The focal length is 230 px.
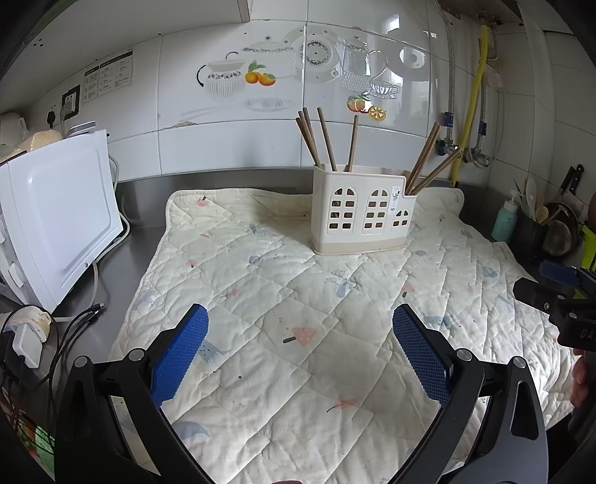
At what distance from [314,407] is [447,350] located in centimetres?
15.0

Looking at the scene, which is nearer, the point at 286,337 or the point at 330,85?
the point at 286,337

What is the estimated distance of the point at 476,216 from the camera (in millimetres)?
610

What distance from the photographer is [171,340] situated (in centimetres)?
7.5

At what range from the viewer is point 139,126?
0.384 metres

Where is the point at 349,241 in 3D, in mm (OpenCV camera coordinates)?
(84, 1, 386)

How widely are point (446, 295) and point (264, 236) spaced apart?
336 millimetres

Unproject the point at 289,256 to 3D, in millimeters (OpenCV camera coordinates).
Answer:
(-18, 26, 379)

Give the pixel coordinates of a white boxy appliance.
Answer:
(60, 220)

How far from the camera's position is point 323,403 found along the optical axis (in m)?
0.167

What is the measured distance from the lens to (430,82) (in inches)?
16.56

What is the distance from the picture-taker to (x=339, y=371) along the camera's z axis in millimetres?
199

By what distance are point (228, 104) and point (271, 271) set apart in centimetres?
35.9

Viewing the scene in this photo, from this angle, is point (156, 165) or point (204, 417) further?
point (156, 165)

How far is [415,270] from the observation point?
1.157 feet

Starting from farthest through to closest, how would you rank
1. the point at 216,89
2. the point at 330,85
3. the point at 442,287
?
1. the point at 330,85
2. the point at 216,89
3. the point at 442,287

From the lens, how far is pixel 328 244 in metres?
0.384

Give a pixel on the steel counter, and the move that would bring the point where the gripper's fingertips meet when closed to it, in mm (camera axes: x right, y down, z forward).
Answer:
[145, 209], offset (-381, -114, 339)

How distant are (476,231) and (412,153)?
288mm
